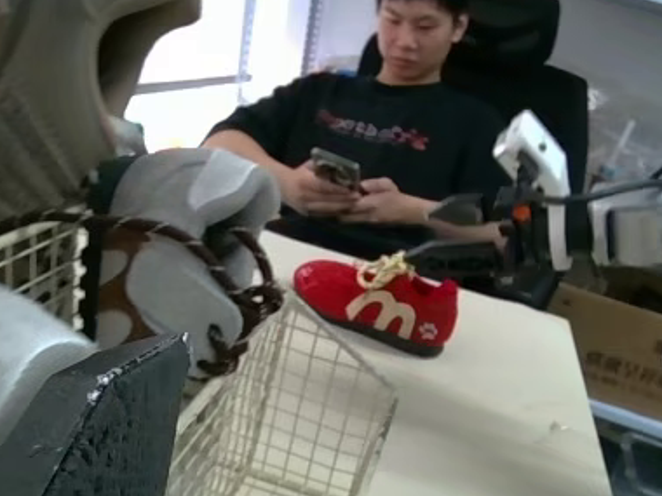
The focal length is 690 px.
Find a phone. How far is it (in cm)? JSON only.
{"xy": [342, 173], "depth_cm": 107.6}
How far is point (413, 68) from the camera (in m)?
1.309
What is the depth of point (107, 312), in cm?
25.0
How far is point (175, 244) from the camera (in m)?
0.238
